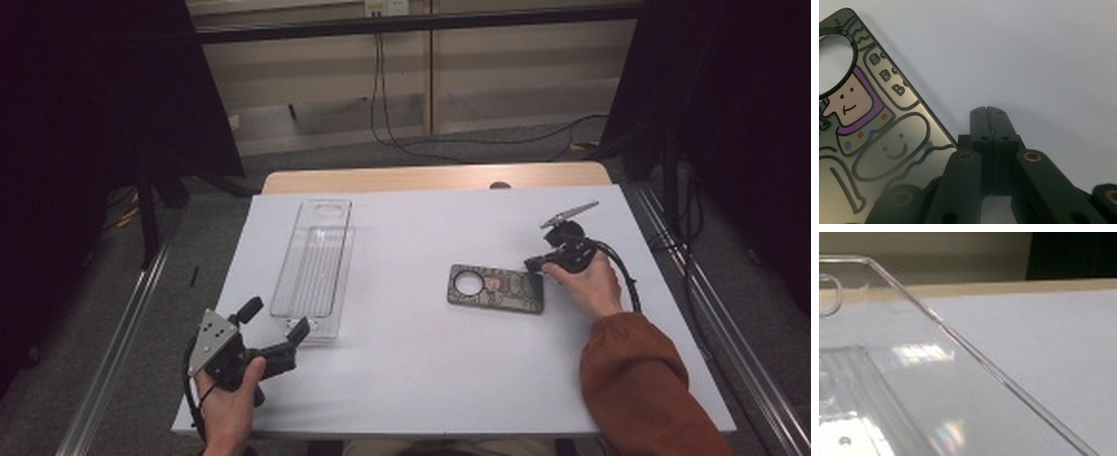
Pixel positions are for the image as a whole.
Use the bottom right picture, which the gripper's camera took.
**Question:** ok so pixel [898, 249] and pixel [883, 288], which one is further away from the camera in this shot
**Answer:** I'd go with pixel [898, 249].

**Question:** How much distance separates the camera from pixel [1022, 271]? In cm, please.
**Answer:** Approximately 214.8 centimeters.

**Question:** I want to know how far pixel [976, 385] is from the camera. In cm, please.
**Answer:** Around 21.2 centimeters.

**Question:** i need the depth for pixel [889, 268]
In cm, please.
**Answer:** Close to 174.8 centimeters.

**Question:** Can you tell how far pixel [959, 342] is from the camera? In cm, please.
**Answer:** Somewhere near 22.2 centimeters.

